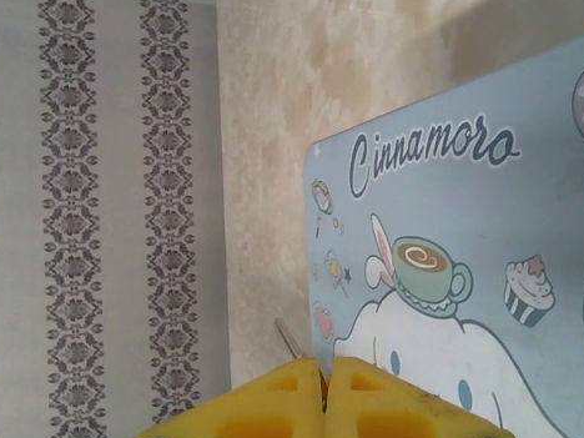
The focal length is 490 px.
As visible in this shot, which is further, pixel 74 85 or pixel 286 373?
pixel 74 85

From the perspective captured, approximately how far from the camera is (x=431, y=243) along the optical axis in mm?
140

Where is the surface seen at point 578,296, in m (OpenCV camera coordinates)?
(0.057, 0.016, 0.095)

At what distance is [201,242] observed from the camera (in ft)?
2.50

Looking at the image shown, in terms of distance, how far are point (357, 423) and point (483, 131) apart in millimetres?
79

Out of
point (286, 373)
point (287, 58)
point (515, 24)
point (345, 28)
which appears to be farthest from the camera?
point (287, 58)

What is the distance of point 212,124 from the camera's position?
76.8 cm

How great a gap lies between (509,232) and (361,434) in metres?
0.06

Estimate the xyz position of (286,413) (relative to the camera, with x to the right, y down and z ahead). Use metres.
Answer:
(-0.001, 0.028, 0.073)

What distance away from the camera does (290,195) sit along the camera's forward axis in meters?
0.46

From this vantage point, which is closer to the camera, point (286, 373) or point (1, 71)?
point (286, 373)

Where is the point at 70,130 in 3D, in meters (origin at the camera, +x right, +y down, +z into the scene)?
(-0.308, -0.124, 0.698)

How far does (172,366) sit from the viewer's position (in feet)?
2.45

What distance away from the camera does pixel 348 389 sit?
0.257ft

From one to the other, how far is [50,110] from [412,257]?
673 millimetres

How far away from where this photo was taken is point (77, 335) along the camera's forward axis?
70.4cm

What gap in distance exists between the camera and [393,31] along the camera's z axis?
0.28 m

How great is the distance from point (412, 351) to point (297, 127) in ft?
1.01

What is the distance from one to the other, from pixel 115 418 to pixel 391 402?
29.32 inches

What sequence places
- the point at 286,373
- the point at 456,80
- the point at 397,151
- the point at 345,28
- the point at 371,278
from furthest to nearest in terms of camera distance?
1. the point at 345,28
2. the point at 456,80
3. the point at 371,278
4. the point at 397,151
5. the point at 286,373

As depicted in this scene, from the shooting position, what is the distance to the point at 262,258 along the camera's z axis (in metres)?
0.55

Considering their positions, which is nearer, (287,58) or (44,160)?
(287,58)
